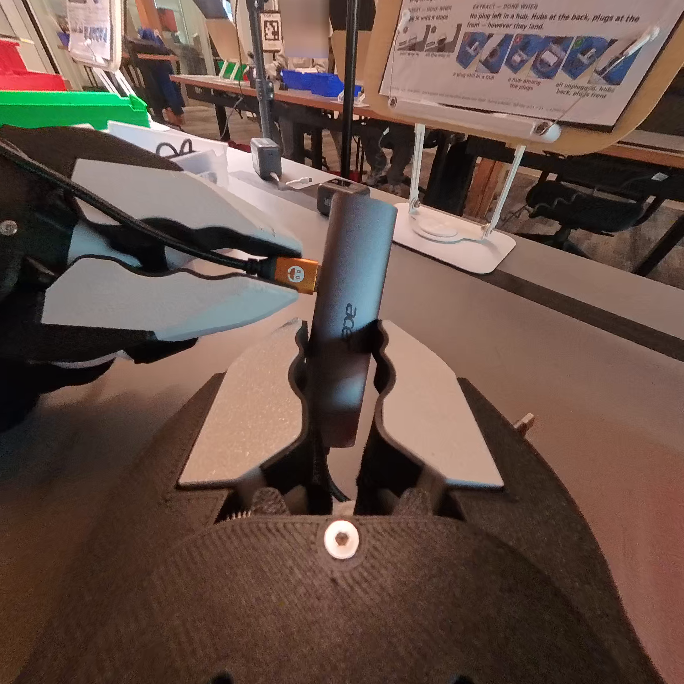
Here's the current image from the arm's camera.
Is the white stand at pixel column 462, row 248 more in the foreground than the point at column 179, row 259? No
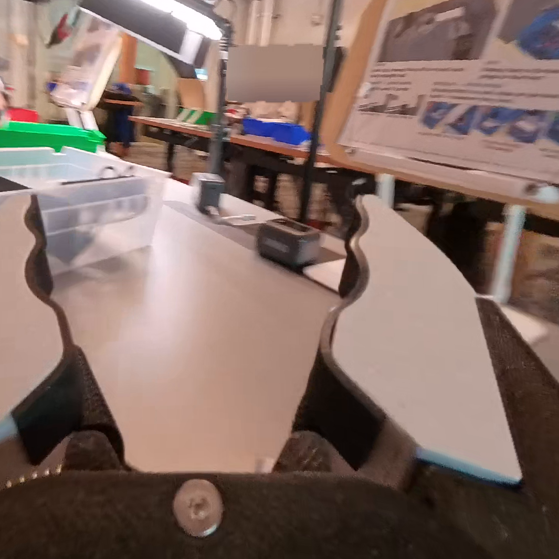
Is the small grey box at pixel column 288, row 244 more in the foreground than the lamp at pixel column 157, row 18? Yes
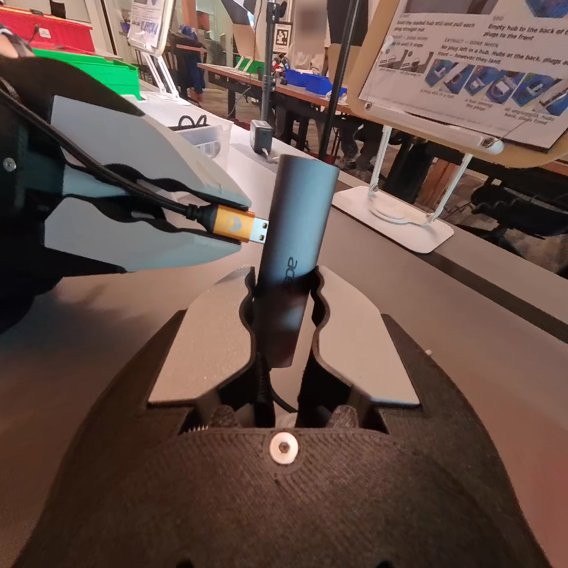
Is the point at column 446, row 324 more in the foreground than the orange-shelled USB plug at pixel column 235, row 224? No
